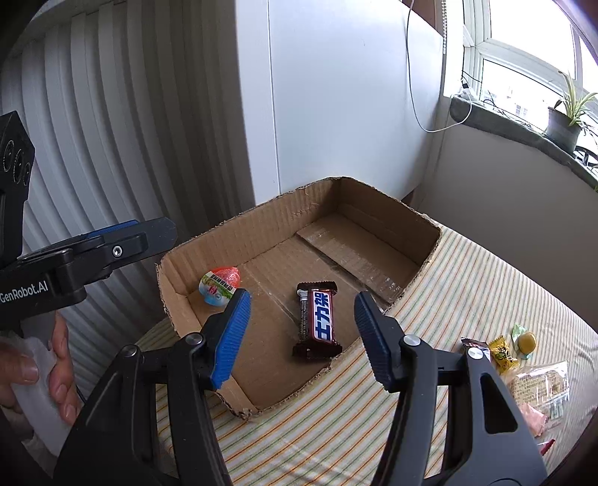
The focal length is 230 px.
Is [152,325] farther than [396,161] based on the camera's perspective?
No

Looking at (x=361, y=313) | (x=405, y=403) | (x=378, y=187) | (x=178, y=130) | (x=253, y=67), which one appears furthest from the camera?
(x=378, y=187)

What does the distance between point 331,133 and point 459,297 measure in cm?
26.9

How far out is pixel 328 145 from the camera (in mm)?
299

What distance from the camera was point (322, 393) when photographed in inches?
6.25

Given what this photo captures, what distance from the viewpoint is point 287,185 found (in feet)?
0.919

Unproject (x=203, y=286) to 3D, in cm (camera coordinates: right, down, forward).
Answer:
(-9.8, 5.0, 21.4)

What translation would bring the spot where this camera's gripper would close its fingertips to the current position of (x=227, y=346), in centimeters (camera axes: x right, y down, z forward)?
(-2.9, 0.6, -5.0)

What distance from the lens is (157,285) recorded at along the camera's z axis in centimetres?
35.2

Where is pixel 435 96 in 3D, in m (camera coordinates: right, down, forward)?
(0.394, -0.407, 0.493)

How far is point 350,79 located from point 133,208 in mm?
356

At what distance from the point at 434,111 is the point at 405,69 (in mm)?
273

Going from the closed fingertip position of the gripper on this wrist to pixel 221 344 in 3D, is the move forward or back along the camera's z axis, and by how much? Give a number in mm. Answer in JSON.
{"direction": "back", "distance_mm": 54}

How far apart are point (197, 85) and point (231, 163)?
124mm

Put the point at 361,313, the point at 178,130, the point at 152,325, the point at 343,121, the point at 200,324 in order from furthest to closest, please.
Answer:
1. the point at 152,325
2. the point at 343,121
3. the point at 178,130
4. the point at 200,324
5. the point at 361,313

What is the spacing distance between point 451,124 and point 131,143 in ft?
2.543

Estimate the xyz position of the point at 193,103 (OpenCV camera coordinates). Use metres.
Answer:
(-0.143, -0.178, 0.246)

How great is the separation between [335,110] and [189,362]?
310mm

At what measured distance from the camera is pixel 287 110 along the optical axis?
8.77 inches

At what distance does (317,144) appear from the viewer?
28.3 centimetres

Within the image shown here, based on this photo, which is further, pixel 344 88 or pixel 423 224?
pixel 344 88

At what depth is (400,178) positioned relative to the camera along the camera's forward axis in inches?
21.64

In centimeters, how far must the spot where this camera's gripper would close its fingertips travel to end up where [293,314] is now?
9.4

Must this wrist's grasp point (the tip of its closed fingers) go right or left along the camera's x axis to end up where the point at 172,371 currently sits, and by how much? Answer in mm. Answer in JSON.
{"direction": "left", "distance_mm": 42}

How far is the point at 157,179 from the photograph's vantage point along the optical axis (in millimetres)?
273

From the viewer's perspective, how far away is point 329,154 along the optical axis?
1.015 ft
